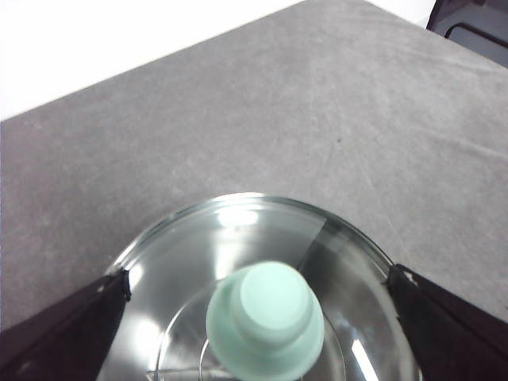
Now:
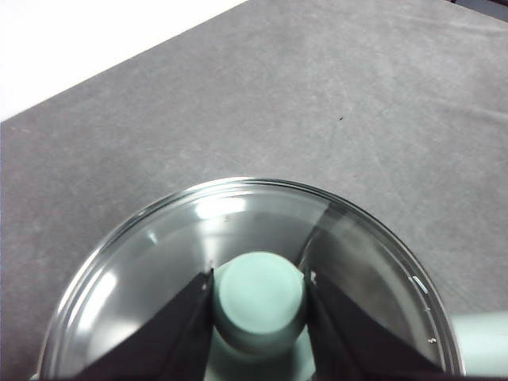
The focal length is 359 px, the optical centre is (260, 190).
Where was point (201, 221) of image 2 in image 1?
[216, 230]
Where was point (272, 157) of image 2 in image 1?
[273, 172]
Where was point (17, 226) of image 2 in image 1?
[27, 218]
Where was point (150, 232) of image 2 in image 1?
[175, 235]
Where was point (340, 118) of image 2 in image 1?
[338, 140]
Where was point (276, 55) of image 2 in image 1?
[282, 74]
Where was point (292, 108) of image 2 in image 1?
[294, 126]
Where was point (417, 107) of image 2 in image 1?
[410, 136]
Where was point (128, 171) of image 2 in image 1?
[137, 173]
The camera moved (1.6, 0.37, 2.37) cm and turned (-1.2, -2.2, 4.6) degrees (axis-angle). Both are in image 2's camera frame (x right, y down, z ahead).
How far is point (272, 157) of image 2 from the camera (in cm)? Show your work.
Match in image 1: (273, 172)
Lens distortion: small
Without the rotation = (273, 172) rotated by (1.2, 2.2, -4.6) degrees = (285, 163)
Parallax in x = 285 − 272 = 13 px
Pixels from centre = 285 − 260 = 25 px
Depth = (focal length × move right − pixels from centre × move ahead) ÷ parallax = (359 × 1.6 − 25 × 2.37) ÷ 13 = (574.4 − 59.25) ÷ 13 = 515.15 ÷ 13 = 39.6 cm
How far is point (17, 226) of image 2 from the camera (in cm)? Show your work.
Match in image 1: (27, 218)
Lens distortion: small
Without the rotation = (27, 218) rotated by (1.2, 2.2, -4.6) degrees = (49, 227)
Parallax in x = 49 − 17 = 32 px
Pixels from centre = 49 − 260 = -211 px
Depth = (focal length × move right − pixels from centre × move ahead) ÷ parallax = (359 × 1.6 − (-211) × 2.37) ÷ 32 = (574.4 − (-500.07)) ÷ 32 = 1074.47 ÷ 32 = 33.6 cm
